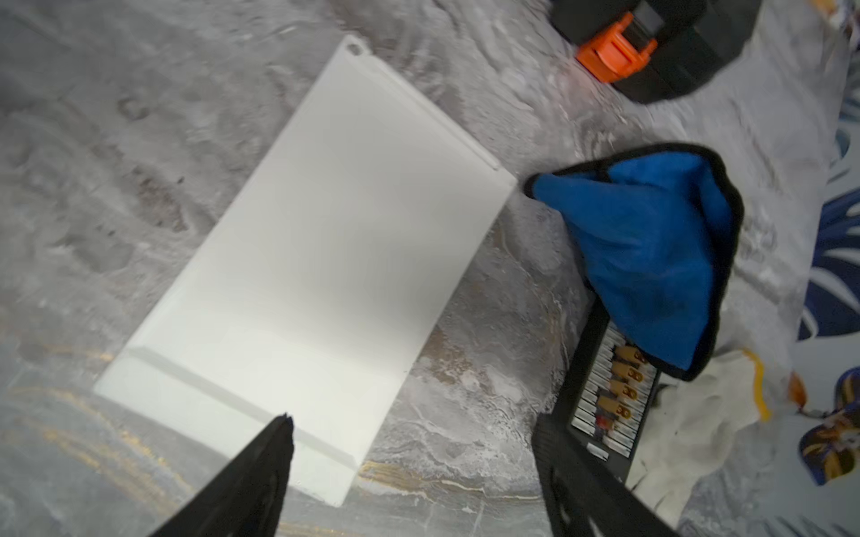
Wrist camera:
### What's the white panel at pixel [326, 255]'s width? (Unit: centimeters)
15.3

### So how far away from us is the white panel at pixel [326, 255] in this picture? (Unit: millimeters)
202

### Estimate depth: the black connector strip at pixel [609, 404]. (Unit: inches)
9.6

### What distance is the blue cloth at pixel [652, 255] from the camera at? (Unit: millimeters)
227

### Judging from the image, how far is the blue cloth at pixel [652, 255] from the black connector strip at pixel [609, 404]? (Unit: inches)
4.5

